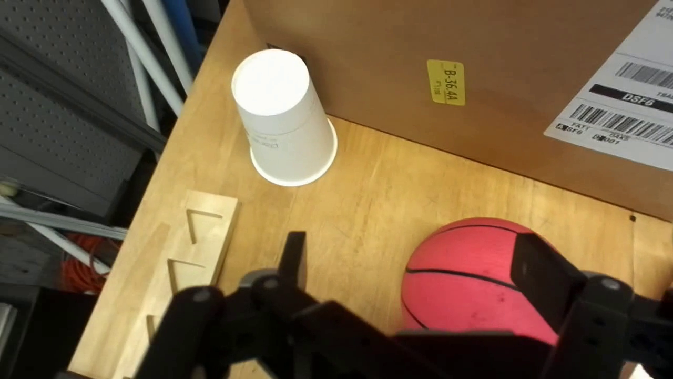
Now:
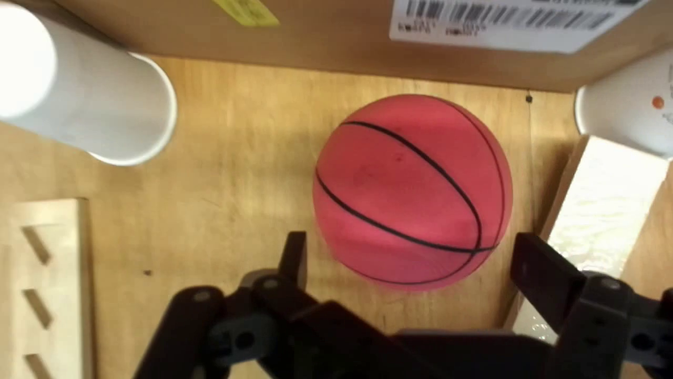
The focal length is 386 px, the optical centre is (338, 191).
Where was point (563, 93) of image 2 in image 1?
[663, 221]
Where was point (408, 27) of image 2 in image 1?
[564, 127]
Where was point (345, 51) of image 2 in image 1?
[495, 139]
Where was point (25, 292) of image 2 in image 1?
[169, 262]
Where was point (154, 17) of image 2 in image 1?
[368, 81]
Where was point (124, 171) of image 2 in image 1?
[279, 189]
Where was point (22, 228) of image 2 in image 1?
[186, 211]
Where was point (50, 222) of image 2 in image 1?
[211, 212]
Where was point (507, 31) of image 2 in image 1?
[643, 144]
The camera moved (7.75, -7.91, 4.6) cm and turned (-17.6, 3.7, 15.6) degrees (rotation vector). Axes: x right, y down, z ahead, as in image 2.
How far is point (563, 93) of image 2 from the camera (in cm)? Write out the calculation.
In image 1: (663, 221)
Lens distortion: small
With the camera's turn undone = (663, 221) rotated by (17.6, -3.7, -15.6) degrees = (620, 16)
Parallax in y = 16 - 93 = -77 px
Pixels from centre = 16 - 191 = -175 px
Depth = (focal length * move down - pixels from centre * move ahead) / parallax = (386 * (-7.91) - (-175) * 4.6) / (-77) = (-3053.26 - (-805)) / (-77) = -2248.26 / (-77) = 29.2 cm
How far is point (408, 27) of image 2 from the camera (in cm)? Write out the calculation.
In image 1: (564, 127)
Lens distortion: small
With the camera's turn undone = (564, 127) rotated by (17.6, -3.7, -15.6) degrees = (514, -64)
Parallax in x = 514 - 408 = 106 px
Pixels from centre = 514 - 338 = 176 px
Depth = (focal length * move right - pixels from centre * move ahead) / parallax = (386 * 7.75 - 176 * 4.6) / 106 = (2991.5 - 809.6) / 106 = 2181.9 / 106 = 20.6 cm
